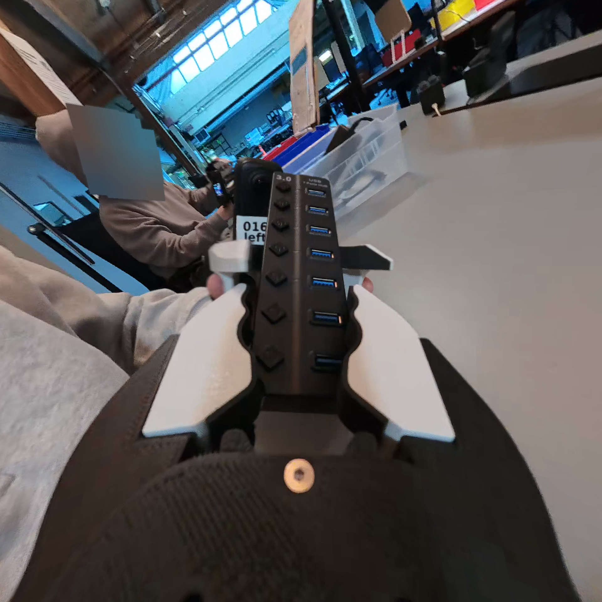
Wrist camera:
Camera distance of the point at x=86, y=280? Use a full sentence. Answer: From the lens, the point at x=86, y=280 is about 3.46m away.
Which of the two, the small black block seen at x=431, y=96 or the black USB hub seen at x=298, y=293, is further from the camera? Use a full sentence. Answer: Comparing the small black block seen at x=431, y=96 with the black USB hub seen at x=298, y=293, the object at greater depth is the small black block.
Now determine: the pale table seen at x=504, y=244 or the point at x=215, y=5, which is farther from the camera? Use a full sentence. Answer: As for the pale table seen at x=504, y=244 and the point at x=215, y=5, the farther away is the point at x=215, y=5.
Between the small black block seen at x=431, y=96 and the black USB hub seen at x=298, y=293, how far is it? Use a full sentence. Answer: From the black USB hub seen at x=298, y=293 to the small black block seen at x=431, y=96 it is 0.72m.
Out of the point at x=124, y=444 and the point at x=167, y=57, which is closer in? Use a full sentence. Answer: Between the point at x=124, y=444 and the point at x=167, y=57, the one more in the foreground is the point at x=124, y=444.
